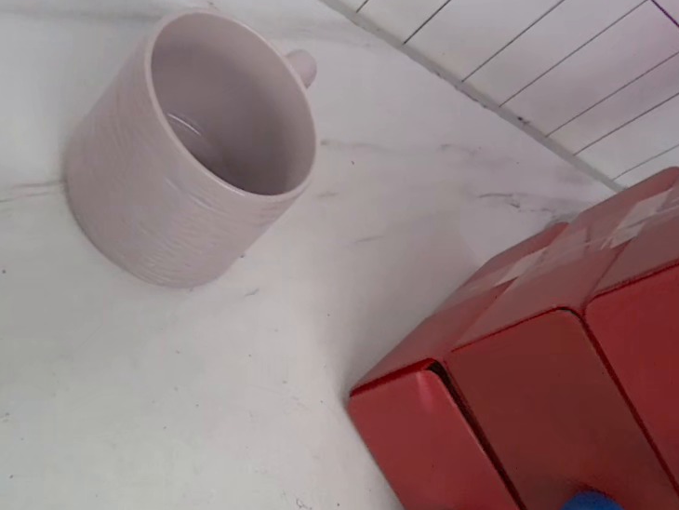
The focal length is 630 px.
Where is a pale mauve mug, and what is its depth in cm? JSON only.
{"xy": [181, 191], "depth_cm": 25.8}
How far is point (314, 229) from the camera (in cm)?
40.8
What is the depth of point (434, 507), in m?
0.356
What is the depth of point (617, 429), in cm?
26.5
